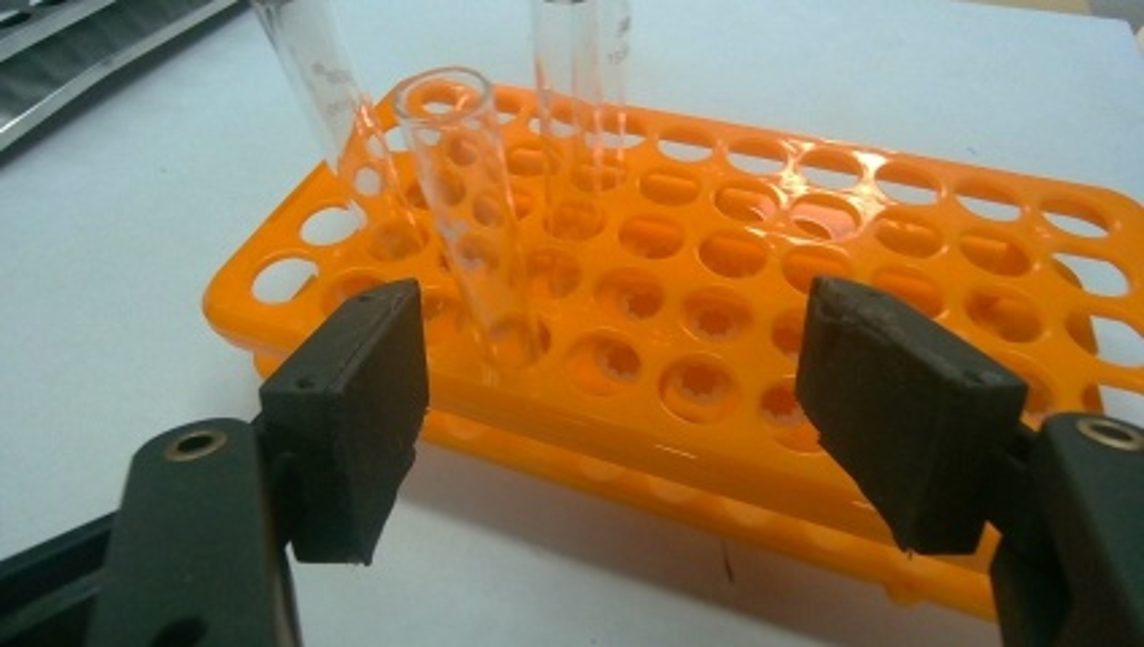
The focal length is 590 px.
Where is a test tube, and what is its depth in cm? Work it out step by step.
Location: (300, 52)
Edges: (316, 134), (370, 109)
Apparent span = √((370 − 316)² + (134 − 109)²) = 60 px
Real span ≈ 1.4 cm
Distance = focal length × real span / apparent span = 590 × 1.4 / 60 = 13.8 cm
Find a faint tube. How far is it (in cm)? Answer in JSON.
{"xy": [473, 206], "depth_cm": 10.1}
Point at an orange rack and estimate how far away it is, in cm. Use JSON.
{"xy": [648, 416], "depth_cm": 12.9}
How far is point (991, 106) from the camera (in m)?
0.279
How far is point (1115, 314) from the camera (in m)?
0.143
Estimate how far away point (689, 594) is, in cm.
15.1
